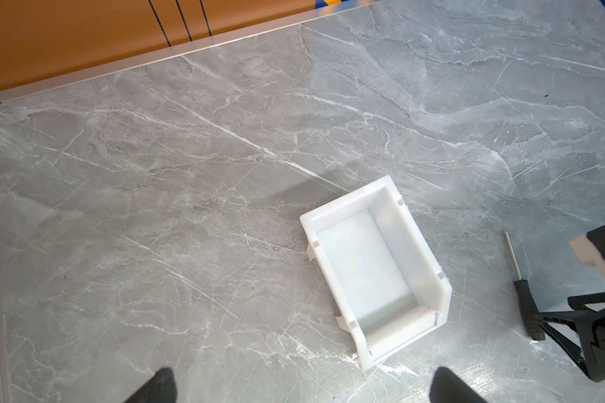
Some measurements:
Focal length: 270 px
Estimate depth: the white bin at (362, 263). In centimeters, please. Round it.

~37 centimeters

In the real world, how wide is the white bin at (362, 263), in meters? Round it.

~0.12 meters

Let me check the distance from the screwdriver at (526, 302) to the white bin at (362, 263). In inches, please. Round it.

~9 inches

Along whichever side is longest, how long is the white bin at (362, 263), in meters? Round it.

~0.18 meters

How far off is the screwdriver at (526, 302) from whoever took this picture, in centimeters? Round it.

~36 centimeters

